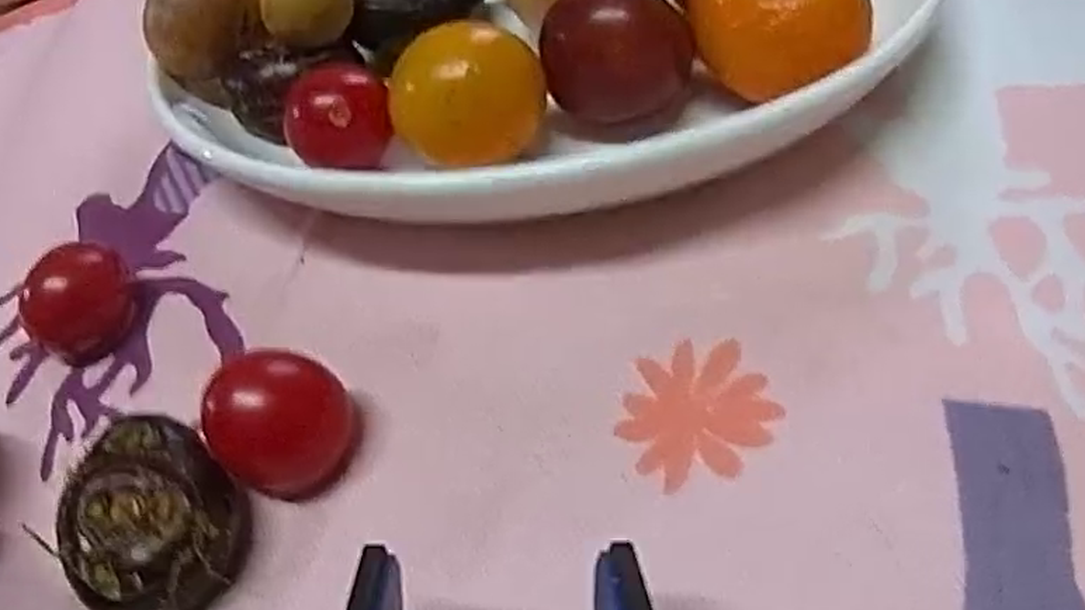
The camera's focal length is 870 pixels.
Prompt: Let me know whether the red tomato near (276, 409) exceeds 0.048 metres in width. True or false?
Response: False.

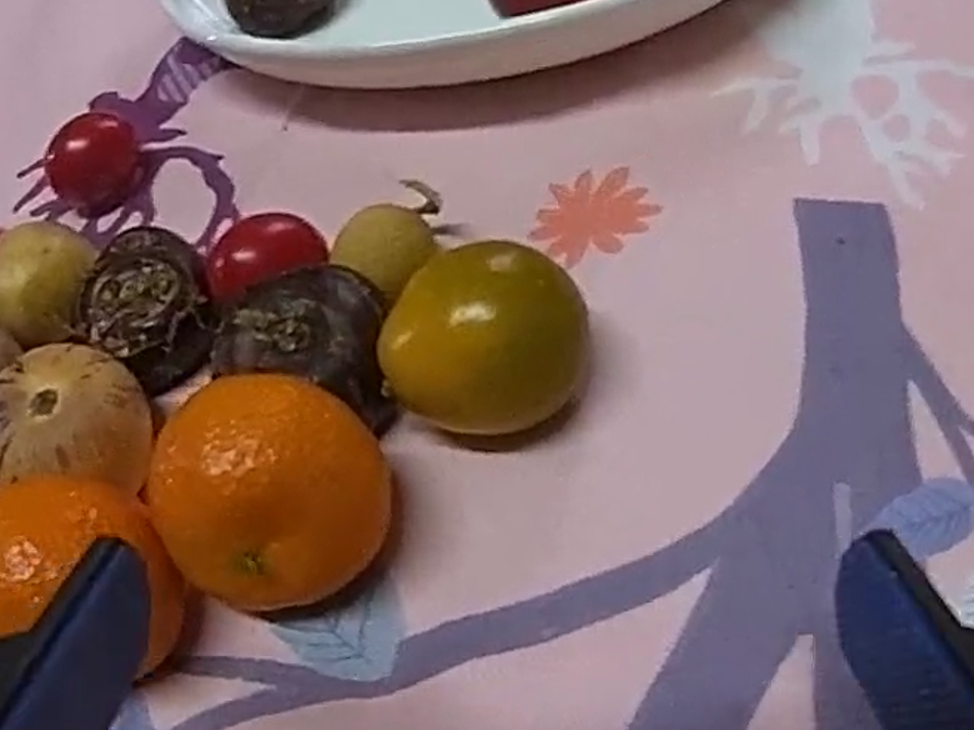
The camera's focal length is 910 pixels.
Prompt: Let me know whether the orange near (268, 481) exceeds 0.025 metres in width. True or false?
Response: True.

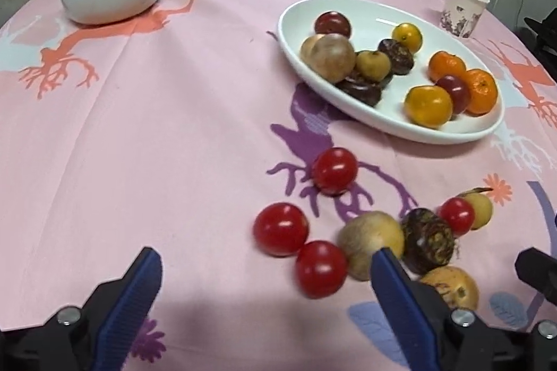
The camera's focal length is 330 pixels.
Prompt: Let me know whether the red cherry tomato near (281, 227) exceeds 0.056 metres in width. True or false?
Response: False.

